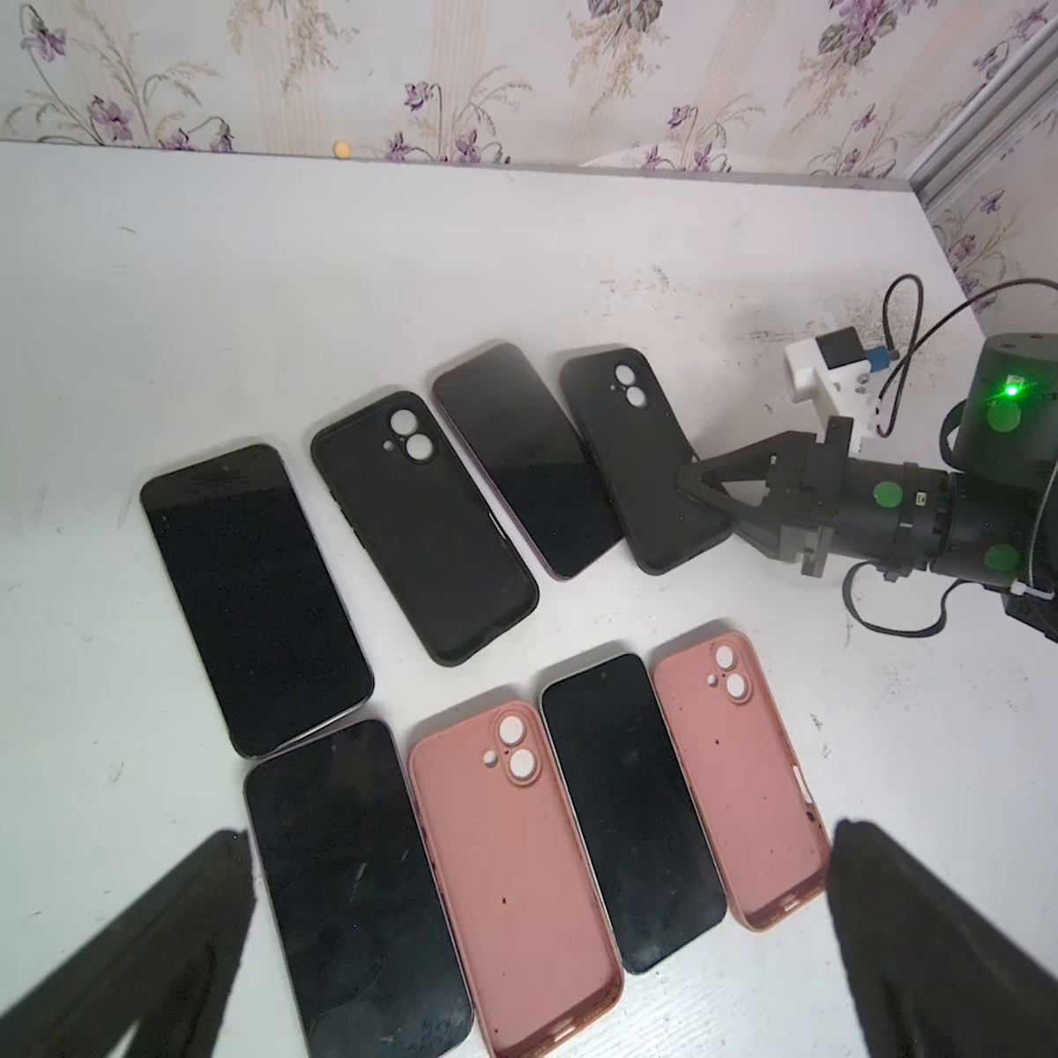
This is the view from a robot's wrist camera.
Q1. How wide does the hand have to open to take the dark phone case @ (419, 516)? Round it. Write numbers in words.
A1. three inches

Q2. the black phone @ (348, 875) or the dark phone case @ (419, 516) nearer to camera
A2. the black phone

Q3. how long the dark phone case @ (419, 516) is? Round it. Write numbers in words.
A3. six inches

